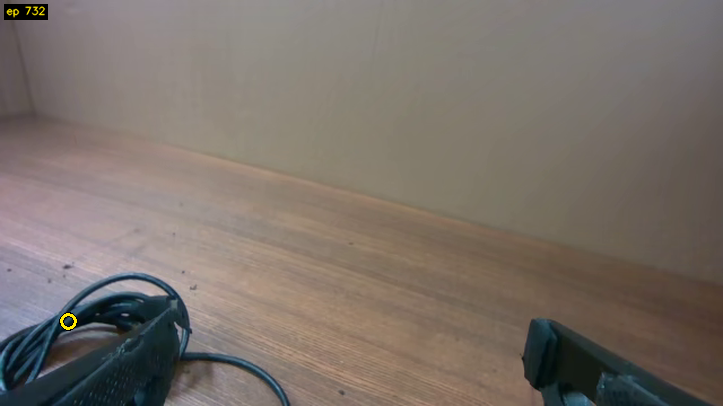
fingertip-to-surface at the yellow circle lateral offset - 23.3 cm left
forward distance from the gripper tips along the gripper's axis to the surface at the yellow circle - 15.1 cm
